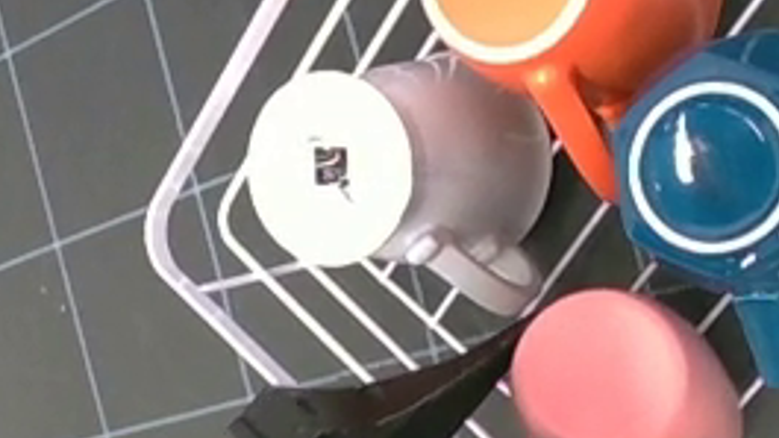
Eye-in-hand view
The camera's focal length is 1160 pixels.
Q: If you stuck a marker halfway between the pink cup and the white mug at x=410, y=160, which side of the marker would the pink cup be on, right or left?
A: Right.
Q: If the pink cup started tipping sideways toward the white mug at x=410, y=160, which side of the pink cup, left or right as the camera sees it, would need a brace?
A: Left.
